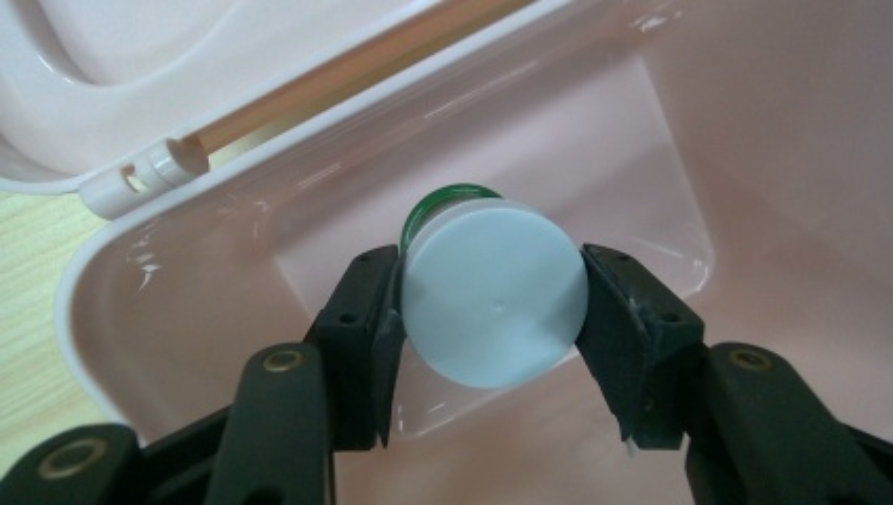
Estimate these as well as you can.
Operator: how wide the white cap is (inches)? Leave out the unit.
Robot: 1.5
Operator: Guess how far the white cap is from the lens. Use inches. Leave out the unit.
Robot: 3.7
